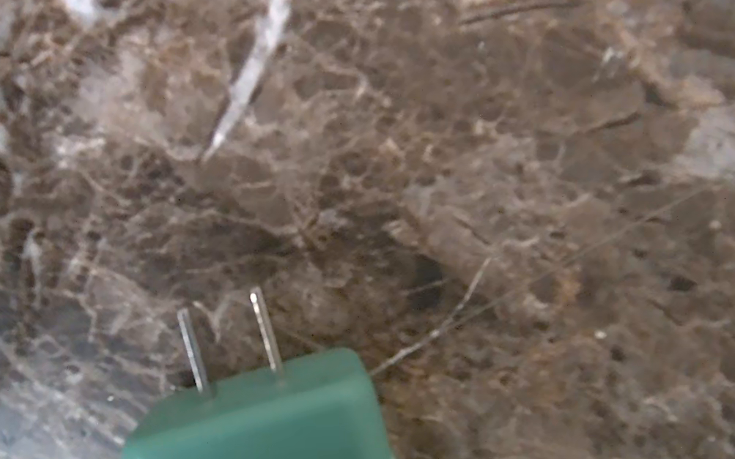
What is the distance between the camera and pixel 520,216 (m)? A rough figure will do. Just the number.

0.10

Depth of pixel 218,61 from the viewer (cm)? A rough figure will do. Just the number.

10

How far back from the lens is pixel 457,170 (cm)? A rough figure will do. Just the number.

10

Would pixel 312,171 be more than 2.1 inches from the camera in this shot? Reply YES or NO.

YES.

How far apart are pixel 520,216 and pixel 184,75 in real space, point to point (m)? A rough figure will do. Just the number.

0.07

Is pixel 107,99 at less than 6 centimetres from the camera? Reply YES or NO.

NO.

